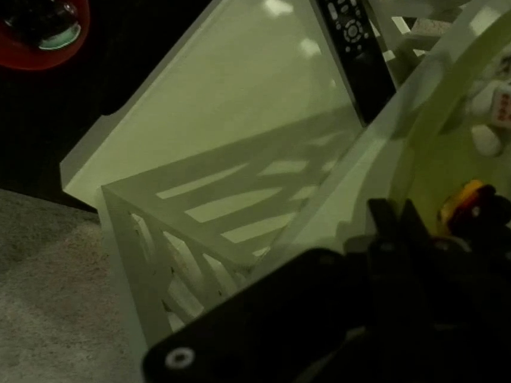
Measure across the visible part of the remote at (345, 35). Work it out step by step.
Physical span ≈ 5.2 cm
Opposite edges: (330, 42), (370, 26)
Span in the image = √((370 - 330)² + (42 - 26)²) = 43 px
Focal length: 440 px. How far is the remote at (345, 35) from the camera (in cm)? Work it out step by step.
Depth = focal length × physical span / span in the image = 440 × 5.2 / 43 = 53.2 cm
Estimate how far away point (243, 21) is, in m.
0.49
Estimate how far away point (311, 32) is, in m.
0.53
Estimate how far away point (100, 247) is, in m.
1.02
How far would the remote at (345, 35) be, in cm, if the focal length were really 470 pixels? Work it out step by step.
Depth = focal length × physical span / span in the image = 470 × 5.2 / 43 = 56.8 cm
